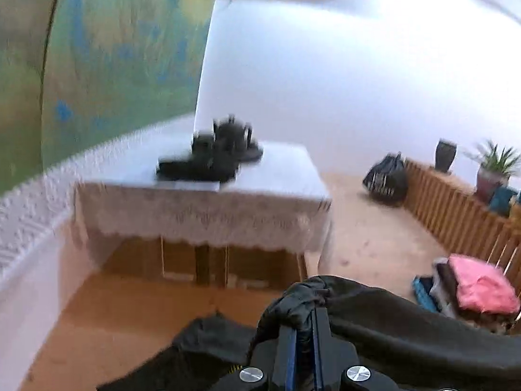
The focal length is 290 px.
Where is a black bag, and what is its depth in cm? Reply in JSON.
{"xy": [385, 179], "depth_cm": 157.4}
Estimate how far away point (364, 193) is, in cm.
174.6
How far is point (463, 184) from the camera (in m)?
1.321
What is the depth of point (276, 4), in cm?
143.3
